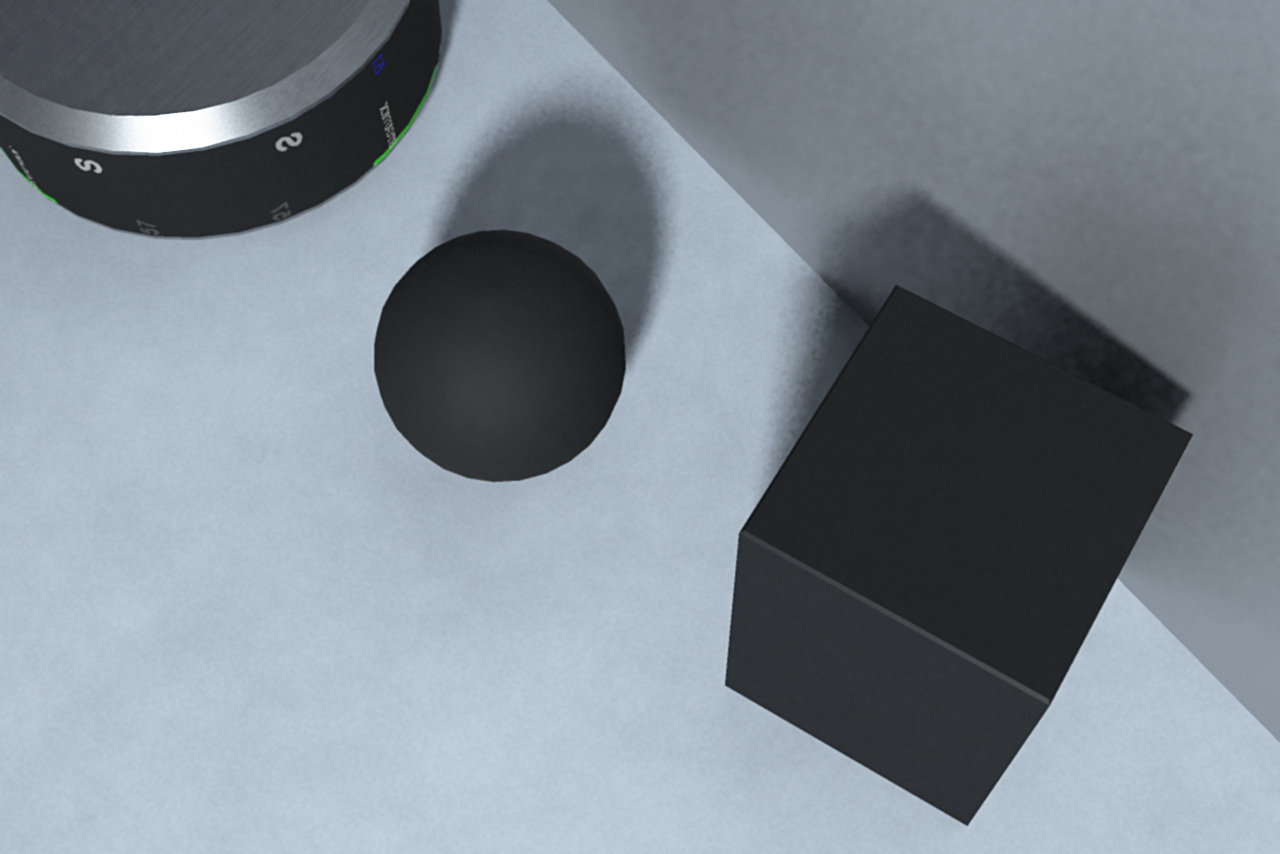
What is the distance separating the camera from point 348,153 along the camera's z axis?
301 mm

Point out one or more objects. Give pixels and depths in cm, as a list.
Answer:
- block (940, 550): 21.4 cm

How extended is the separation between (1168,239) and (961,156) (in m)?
0.038

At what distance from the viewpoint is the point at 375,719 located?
272 millimetres

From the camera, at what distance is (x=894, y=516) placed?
21.6 cm

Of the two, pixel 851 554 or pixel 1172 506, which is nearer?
pixel 851 554

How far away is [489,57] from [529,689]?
123mm

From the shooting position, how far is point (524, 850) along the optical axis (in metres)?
0.263

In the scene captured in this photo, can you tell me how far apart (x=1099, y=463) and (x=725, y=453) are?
8.4 cm

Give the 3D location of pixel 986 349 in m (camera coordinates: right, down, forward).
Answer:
(0.045, -0.010, 0.226)

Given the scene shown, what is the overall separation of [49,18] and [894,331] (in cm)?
15.4

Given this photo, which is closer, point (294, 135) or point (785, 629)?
point (785, 629)

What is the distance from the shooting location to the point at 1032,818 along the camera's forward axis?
0.264 metres

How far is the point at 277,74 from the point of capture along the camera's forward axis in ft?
0.927

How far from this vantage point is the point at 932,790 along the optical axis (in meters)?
0.258

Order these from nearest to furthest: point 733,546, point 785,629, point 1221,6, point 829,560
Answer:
point 1221,6 → point 829,560 → point 785,629 → point 733,546

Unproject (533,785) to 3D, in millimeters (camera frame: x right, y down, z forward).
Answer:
(-16, 55, 267)

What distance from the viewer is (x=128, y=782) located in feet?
0.881
